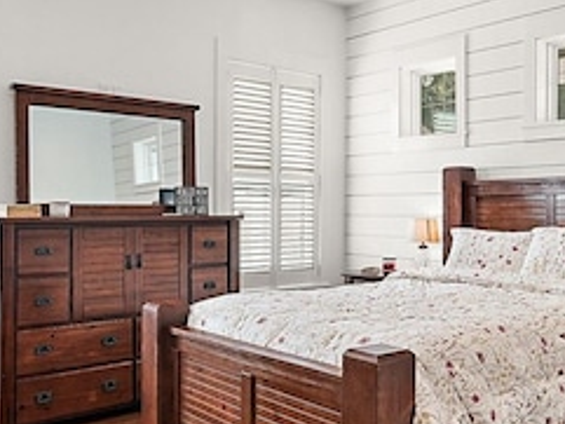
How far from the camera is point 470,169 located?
16.0ft

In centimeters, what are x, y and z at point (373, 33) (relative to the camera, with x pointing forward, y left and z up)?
(596, -81, 154)

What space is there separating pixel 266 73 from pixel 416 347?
366cm

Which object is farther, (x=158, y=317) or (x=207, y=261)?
(x=207, y=261)

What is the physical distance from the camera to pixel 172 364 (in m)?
3.55

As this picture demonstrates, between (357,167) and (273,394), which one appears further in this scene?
(357,167)

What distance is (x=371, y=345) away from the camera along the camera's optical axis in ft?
7.94

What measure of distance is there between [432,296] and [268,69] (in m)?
2.80

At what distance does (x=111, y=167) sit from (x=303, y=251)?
1.82 m

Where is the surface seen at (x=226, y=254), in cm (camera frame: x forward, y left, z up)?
(501, 36, -29)

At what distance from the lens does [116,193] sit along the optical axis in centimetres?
492

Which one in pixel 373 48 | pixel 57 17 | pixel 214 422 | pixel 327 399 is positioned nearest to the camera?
pixel 327 399

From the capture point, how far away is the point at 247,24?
5.61m

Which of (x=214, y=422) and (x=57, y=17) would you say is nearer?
(x=214, y=422)

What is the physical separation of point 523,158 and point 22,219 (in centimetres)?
318

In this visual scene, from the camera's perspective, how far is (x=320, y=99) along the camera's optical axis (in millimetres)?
6077

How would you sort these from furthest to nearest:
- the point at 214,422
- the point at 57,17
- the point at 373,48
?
the point at 373,48 → the point at 57,17 → the point at 214,422

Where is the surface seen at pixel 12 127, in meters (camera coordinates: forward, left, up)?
(4.59, 1.62, 0.53)

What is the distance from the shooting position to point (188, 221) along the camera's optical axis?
189 inches

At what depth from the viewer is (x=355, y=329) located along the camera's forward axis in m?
2.73

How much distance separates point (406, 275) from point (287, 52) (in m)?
2.39

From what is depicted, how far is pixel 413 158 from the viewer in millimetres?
5536

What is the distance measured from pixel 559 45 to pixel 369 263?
242cm
